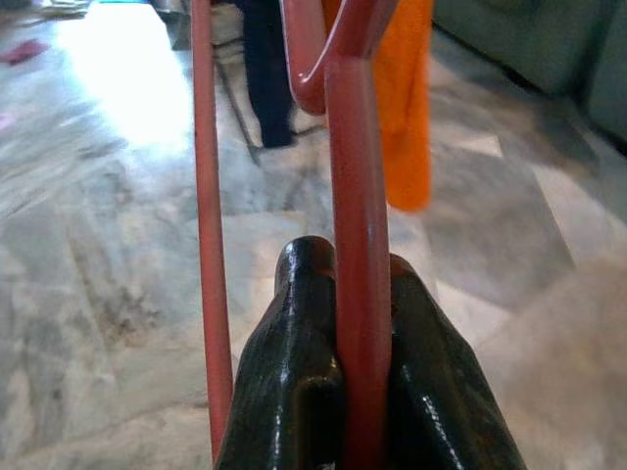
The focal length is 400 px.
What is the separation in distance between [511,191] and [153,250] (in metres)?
0.939

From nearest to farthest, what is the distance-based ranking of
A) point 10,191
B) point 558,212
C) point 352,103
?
point 352,103 < point 558,212 < point 10,191

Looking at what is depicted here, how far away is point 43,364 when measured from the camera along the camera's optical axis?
0.885m

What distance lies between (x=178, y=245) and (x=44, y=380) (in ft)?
1.359

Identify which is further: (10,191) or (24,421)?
(10,191)

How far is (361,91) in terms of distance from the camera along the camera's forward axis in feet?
0.199

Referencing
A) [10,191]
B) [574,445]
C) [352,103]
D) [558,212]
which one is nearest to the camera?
[352,103]

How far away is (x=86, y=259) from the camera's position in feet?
3.473

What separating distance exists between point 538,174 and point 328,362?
113.7 centimetres

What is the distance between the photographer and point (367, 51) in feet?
0.199

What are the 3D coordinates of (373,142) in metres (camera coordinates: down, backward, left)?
(-0.014, -0.061, -0.009)

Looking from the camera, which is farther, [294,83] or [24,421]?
[24,421]

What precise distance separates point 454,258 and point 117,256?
0.857 meters

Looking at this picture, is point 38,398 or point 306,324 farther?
point 38,398

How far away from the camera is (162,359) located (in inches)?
33.61

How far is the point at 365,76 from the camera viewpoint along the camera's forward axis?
2.42 inches

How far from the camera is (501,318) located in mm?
828

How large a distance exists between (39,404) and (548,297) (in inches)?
43.54

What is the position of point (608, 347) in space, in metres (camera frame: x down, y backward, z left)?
(0.226, -0.792, -0.588)

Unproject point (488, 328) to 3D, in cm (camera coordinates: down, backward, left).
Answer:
(19.5, -81.8, -35.6)

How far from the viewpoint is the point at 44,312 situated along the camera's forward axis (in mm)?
970

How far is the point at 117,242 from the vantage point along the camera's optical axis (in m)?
1.084

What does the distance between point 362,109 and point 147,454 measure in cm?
88.4
